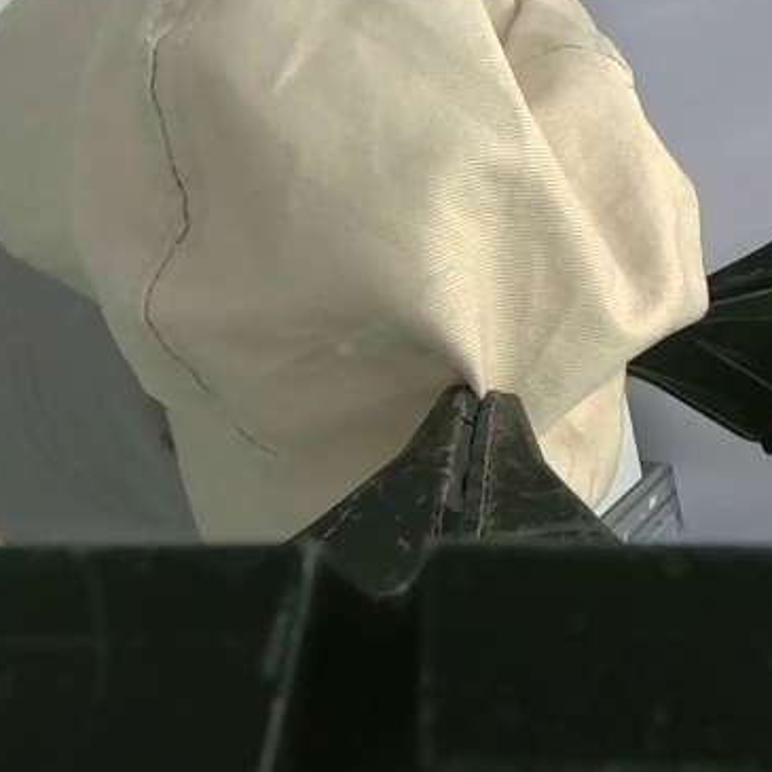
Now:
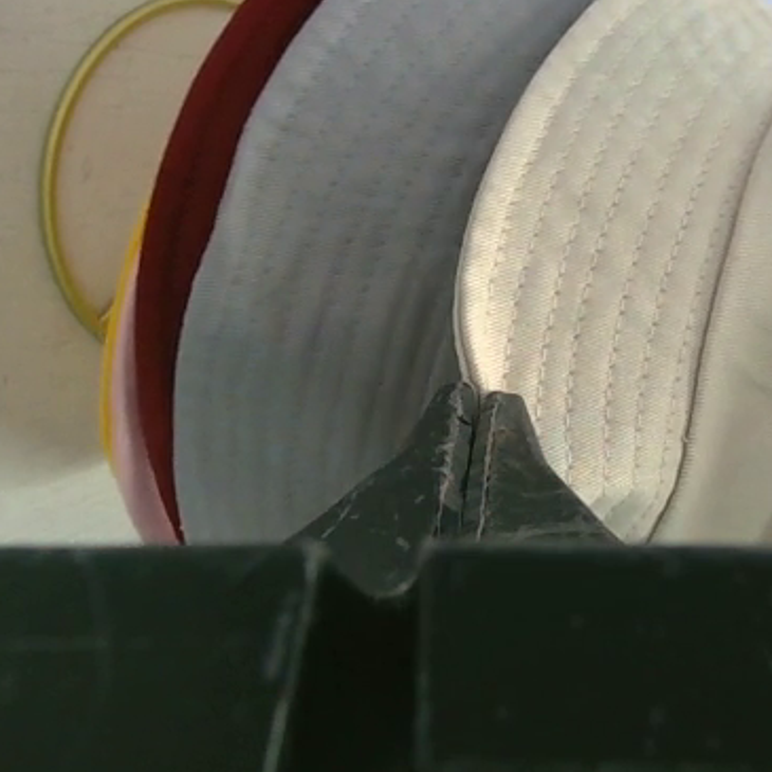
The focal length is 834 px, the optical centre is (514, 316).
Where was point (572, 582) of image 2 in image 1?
on the gripper
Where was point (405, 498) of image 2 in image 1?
on the gripper
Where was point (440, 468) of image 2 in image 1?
on the gripper
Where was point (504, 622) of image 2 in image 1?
on the gripper
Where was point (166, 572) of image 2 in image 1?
on the gripper
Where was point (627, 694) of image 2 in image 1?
on the gripper
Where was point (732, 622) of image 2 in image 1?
on the gripper
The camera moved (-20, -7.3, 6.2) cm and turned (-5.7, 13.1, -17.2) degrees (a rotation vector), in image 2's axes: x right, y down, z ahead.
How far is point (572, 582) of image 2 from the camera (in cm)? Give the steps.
Same point in image 1: it moves with the camera, so can't triangulate
Estimated depth ≈ 3.4 cm
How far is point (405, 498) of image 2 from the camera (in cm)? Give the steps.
Same point in image 1: it moves with the camera, so can't triangulate
Estimated depth ≈ 9.4 cm
